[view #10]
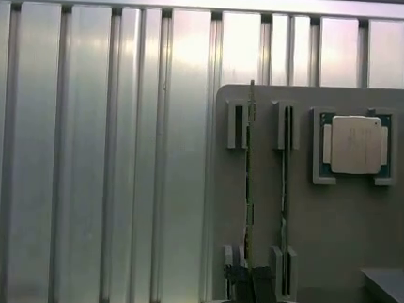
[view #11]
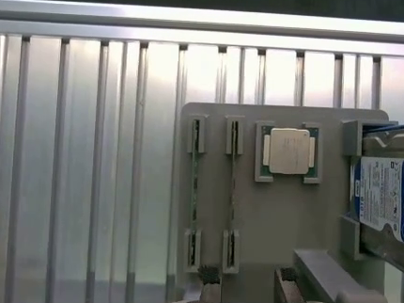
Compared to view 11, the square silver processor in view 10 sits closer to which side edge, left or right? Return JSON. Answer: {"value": "right"}
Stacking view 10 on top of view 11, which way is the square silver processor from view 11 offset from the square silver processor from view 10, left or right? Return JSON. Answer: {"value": "left"}
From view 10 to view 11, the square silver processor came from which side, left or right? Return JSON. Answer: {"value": "right"}
